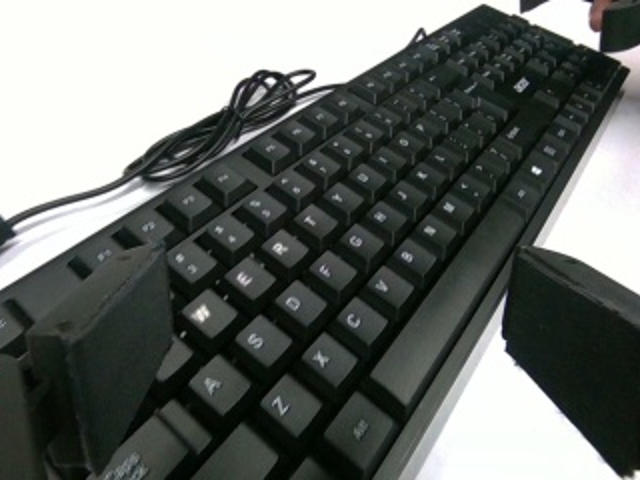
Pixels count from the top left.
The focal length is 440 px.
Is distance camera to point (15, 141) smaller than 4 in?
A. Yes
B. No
B
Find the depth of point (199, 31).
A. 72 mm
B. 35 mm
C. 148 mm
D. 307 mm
D
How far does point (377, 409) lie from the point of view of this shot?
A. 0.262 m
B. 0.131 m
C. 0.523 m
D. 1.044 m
B
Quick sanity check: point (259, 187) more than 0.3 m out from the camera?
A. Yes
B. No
B
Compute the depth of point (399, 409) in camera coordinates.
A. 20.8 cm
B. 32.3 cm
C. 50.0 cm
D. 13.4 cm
D
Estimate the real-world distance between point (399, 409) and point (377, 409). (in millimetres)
8 mm.
